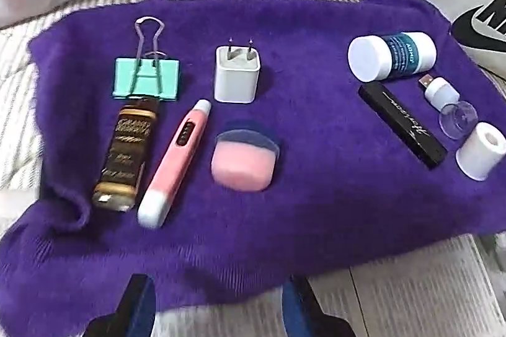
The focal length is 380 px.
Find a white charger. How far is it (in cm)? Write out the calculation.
Pixel: (236, 64)
Edges: (215, 71), (258, 74)
Size in pixels = sqrt((258 - 215)^2 + (74 - 71)^2) = 43 px
Actual size: about 2.7 cm
Depth = focal length * actual size / size in pixels = 380 * 2.7 / 43 = 23.9 cm
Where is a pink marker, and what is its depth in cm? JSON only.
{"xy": [174, 164], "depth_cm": 19.8}
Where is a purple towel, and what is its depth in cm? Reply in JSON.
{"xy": [350, 197], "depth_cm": 21.2}
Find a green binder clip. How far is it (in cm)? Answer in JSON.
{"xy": [150, 72], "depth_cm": 23.7}
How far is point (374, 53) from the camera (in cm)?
25.2
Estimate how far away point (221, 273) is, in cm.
15.5
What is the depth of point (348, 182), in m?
0.218
